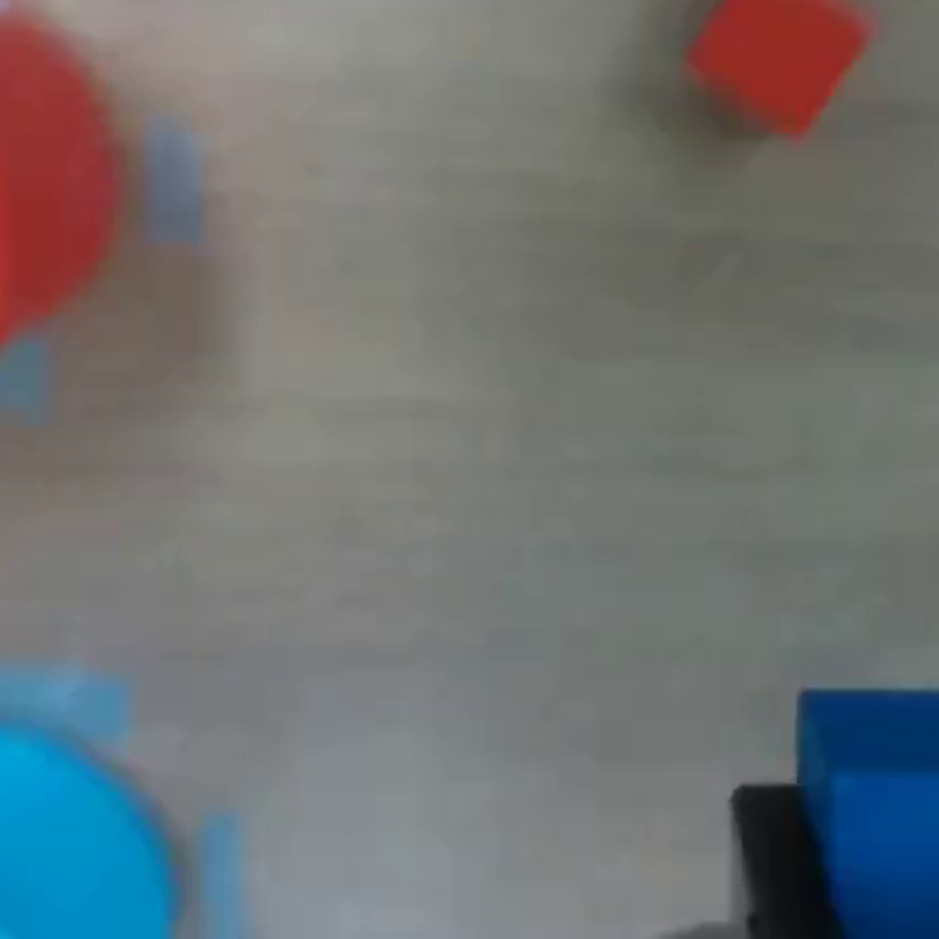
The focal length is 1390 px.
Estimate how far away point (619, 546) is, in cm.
31.1
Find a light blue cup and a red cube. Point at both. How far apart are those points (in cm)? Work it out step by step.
Light blue cup: at (24, 841), depth ≈ 29.8 cm
Red cube: at (782, 35), depth ≈ 25.0 cm
Difference in the image plane ≈ 22.1 cm
Depth difference = 29.8 - 25.0 = 4.8 cm
Total distance = √(difference in the image plane² + depth difference²) = √(22.1² + 4.8²) = 22.6 cm
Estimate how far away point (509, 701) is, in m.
0.325
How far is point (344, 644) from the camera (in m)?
0.321
